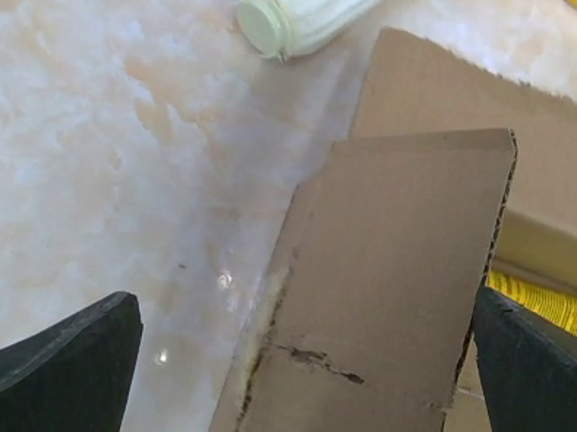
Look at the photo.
Is the box at [341, 399] sitting left or right of the fingertips?
right
